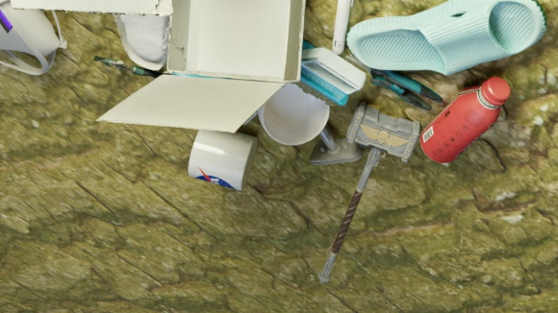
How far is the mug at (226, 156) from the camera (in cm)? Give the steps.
Opposite edges: (192, 147), (248, 164)
True size parallel to the image plane: about 9.8 cm
Size in the image = sqrt((248 - 192)^2 + (164 - 147)^2) = 59 px
Focal length: about 880 px
Depth = focal length * true size / size in the image = 880 * 9.8 / 59 = 146.2 cm
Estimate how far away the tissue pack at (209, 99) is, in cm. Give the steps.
Opposite edges: (160, 89), (270, 96)
True size parallel to the image plane: about 16.5 cm
Size in the image = sqrt((270 - 160)^2 + (96 - 89)^2) = 110 px
Depth = focal length * true size / size in the image = 880 * 16.5 / 110 = 132.0 cm
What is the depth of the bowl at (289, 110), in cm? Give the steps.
Opposite edges: (313, 95), (272, 139)
True size parallel to the image plane: about 8.8 cm
Size in the image = sqrt((313 - 272)^2 + (139 - 95)^2) = 60 px
Depth = focal length * true size / size in the image = 880 * 8.8 / 60 = 129.1 cm
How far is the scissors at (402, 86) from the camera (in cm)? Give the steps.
Opposite edges: (374, 69), (436, 102)
True size parallel to the image plane: about 9.9 cm
Size in the image = sqrt((436 - 374)^2 + (102 - 69)^2) = 70 px
Depth = focal length * true size / size in the image = 880 * 9.9 / 70 = 124.5 cm
